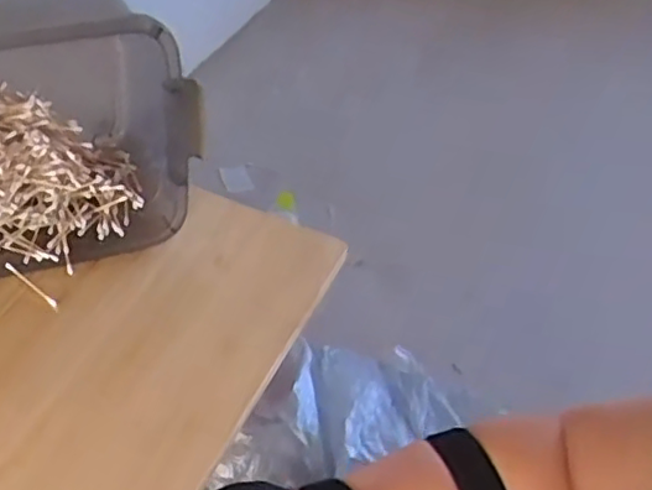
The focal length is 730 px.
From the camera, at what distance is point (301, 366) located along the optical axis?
42.38 inches

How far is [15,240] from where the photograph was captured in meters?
0.773

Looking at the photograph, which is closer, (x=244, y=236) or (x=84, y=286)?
(x=84, y=286)

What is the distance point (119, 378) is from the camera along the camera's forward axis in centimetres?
69.2

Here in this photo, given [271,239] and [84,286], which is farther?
[271,239]

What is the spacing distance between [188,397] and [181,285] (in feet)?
0.495

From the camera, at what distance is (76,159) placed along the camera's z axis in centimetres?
85.3

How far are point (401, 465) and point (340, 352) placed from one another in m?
0.757

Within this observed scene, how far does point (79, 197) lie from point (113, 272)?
0.110 metres

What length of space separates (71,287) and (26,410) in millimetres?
155

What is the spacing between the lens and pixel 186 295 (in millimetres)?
785

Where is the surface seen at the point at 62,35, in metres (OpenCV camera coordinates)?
(-0.235, -0.188, 0.647)

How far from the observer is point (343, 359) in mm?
1124

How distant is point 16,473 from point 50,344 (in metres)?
0.144

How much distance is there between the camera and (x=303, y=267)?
2.696 feet

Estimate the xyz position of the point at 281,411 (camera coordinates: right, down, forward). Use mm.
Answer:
(-62, 236, 1033)

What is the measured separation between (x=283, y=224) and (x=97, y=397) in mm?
309

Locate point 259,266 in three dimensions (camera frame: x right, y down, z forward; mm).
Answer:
(-75, 25, 827)

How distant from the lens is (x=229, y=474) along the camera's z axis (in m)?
0.974

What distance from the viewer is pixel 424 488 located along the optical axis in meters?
0.369
